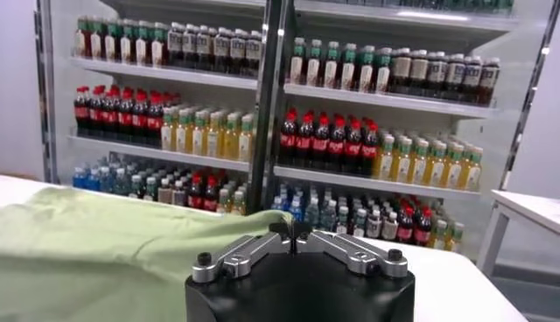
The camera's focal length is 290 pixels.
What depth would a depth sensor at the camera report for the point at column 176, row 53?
1.28 metres
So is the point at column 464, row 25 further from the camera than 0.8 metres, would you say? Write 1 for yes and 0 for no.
1
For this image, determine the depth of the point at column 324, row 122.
1.27 metres
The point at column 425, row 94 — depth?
1.23 metres
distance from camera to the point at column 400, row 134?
1.35 metres
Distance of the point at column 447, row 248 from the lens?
1.27 metres
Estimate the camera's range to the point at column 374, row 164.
1.27 metres
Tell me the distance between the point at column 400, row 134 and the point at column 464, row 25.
0.50 metres
